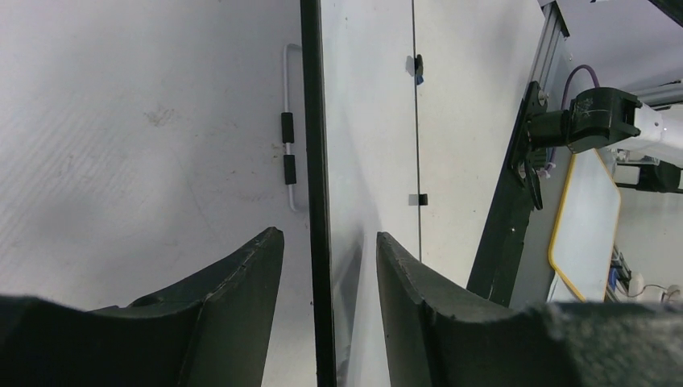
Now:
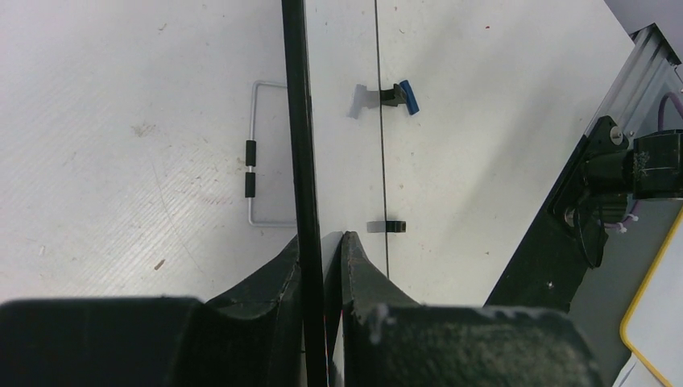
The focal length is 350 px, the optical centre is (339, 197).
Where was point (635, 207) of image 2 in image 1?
[552, 156]
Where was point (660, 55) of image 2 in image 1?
[557, 27]
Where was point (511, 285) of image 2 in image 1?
[490, 235]
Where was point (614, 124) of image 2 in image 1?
[539, 88]
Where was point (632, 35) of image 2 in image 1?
[541, 8]
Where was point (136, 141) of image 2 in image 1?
[153, 132]
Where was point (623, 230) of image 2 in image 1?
[548, 176]
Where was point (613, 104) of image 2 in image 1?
[535, 71]
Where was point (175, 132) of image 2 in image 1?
[199, 117]
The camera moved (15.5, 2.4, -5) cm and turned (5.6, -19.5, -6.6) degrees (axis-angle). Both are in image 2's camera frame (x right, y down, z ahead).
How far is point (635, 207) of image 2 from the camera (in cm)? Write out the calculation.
Same point in image 1: (552, 156)
Lens distortion: small
Corrected for the turn = (552, 156) rotated by (-5.6, 19.5, 6.6) degrees = (770, 224)
Shift in x = 770 - 635 = 135 px
Pixels from centre = 770 - 339 = 431 px
Depth = (focal length · move right - pixels from centre · move ahead) / shift = (350 · 15.5 - 431 · (-5)) / 135 = (5425 - (-2155)) / 135 = 7580 / 135 = 56.1 cm
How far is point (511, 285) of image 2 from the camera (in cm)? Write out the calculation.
Same point in image 1: (490, 235)
Lens distortion: small
Corrected for the turn = (490, 235) rotated by (-5.6, 19.5, 6.6) degrees = (659, 315)
Shift in x = 659 - 511 = 148 px
Pixels from centre = 659 - 339 = 320 px
Depth = (focal length · move right - pixels from centre · move ahead) / shift = (350 · 15.5 - 320 · (-5)) / 148 = (5425 - (-1600)) / 148 = 7025 / 148 = 47.5 cm
